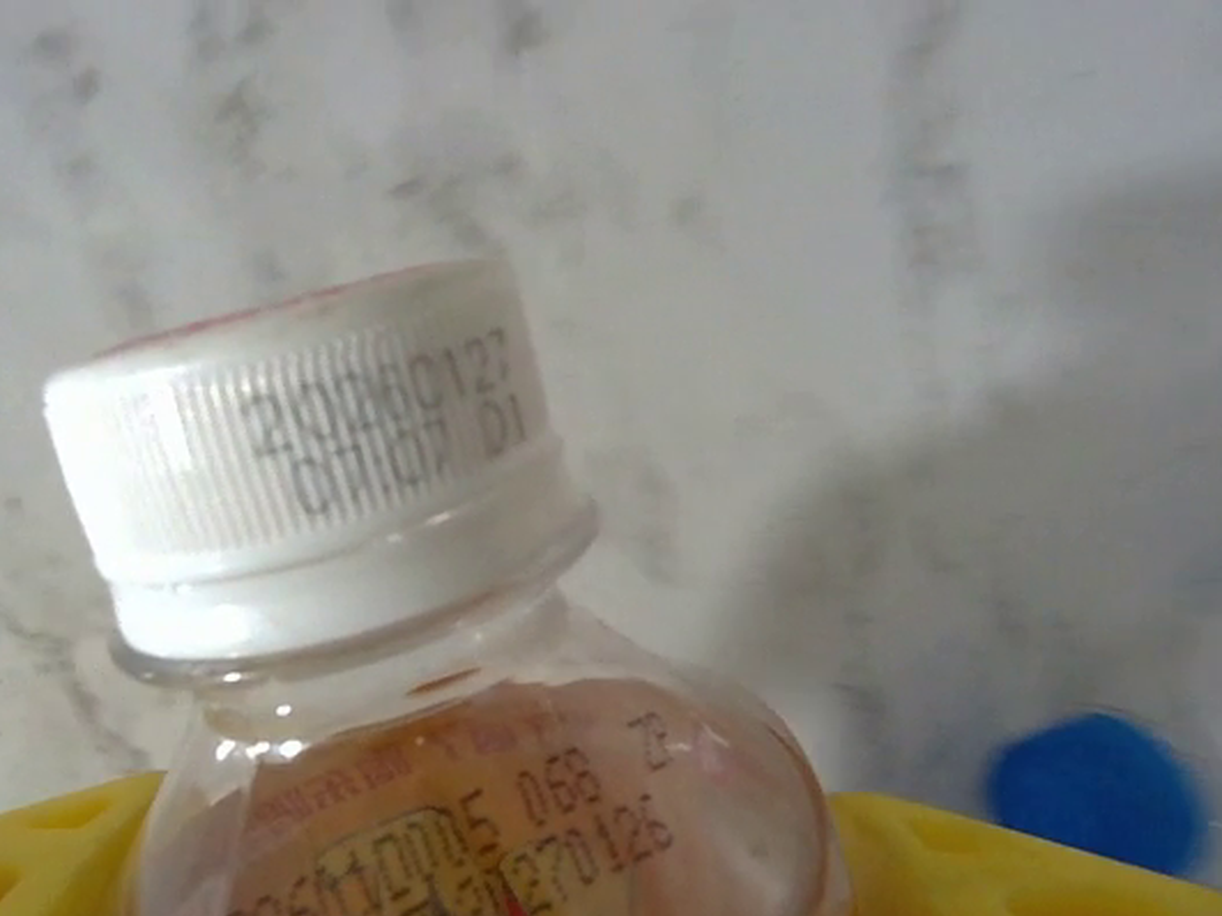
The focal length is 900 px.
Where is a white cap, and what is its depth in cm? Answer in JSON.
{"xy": [332, 466], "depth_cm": 6.5}
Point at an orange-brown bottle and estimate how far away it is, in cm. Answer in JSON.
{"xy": [466, 852], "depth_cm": 6.6}
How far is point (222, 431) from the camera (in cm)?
6.3
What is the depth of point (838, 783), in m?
0.170
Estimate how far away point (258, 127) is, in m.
0.119
